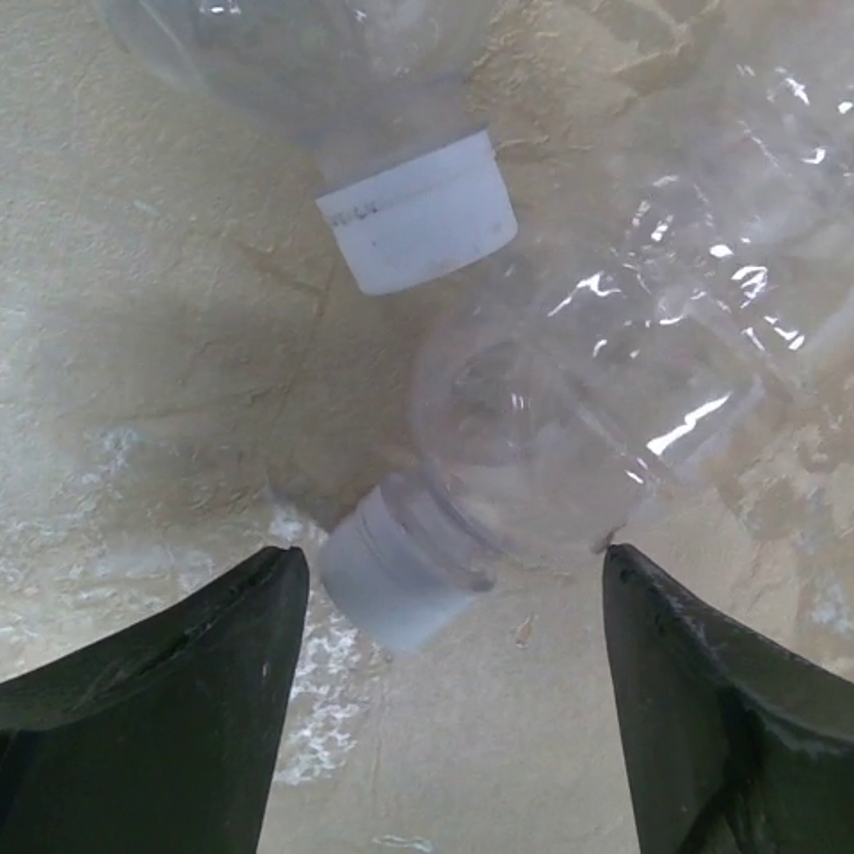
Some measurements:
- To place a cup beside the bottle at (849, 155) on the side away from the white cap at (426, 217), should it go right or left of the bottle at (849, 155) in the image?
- Right.
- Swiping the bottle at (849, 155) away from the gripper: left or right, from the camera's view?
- Right.
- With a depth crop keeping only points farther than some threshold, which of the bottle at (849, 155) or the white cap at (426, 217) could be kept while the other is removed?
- The bottle.
